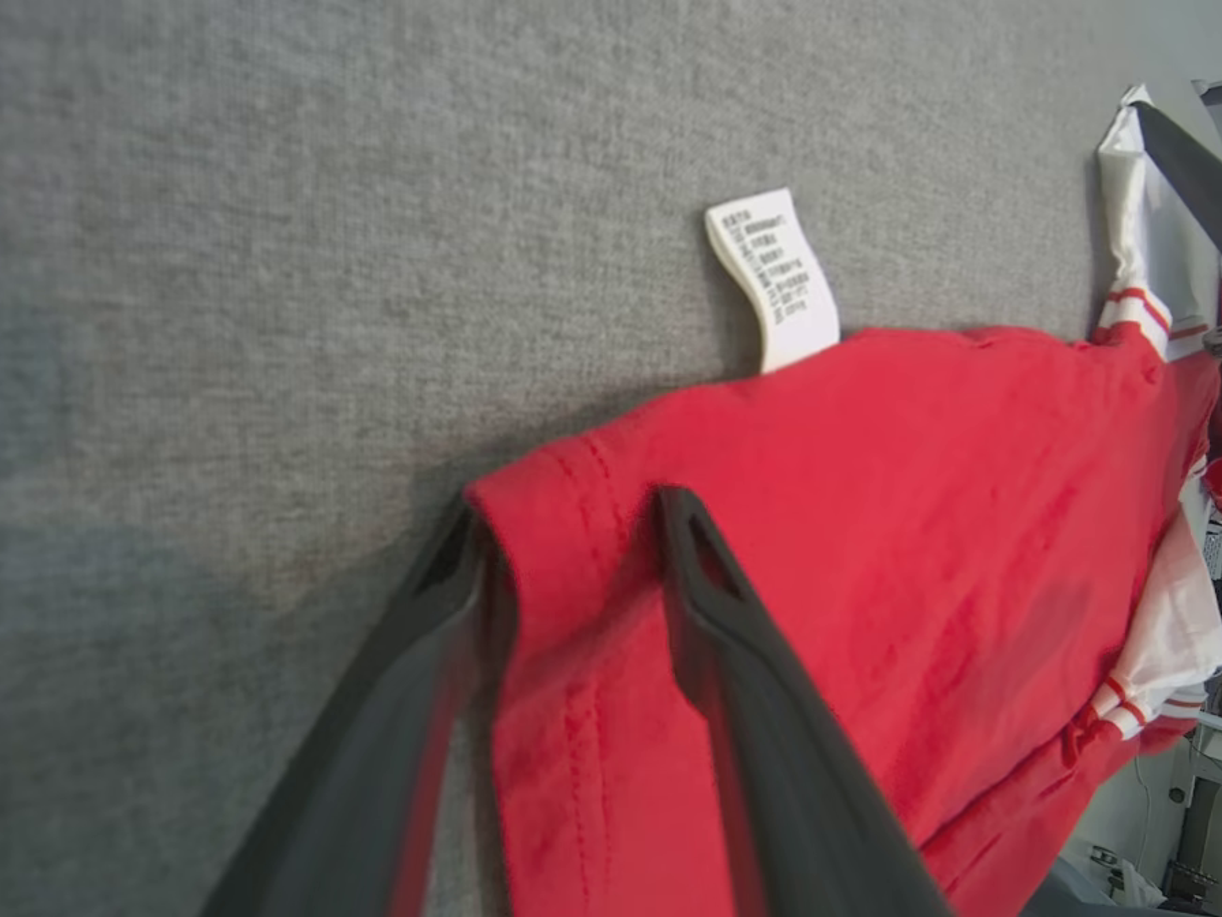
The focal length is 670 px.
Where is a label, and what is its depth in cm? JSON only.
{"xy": [775, 279], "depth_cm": 11.8}
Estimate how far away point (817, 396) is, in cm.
12.7
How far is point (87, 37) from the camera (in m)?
0.062
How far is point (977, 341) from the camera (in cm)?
16.6
